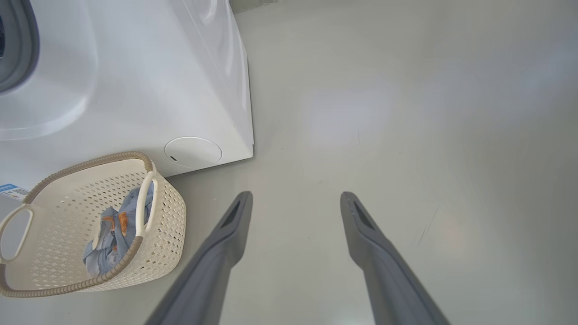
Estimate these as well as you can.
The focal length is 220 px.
lens-to-surface at <61, 242> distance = 41.9 cm
d_depth(the surface at <349, 13>, the surface at <514, 60>) = 23.9 cm
the surface at <54, 198> depth from viewpoint = 41.9 cm
the surface at <61, 242> → the surface at <229, 86> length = 45.1 cm
farther from viewpoint the surface at <229, 86> vs the surface at <506, 69> = the surface at <506, 69>
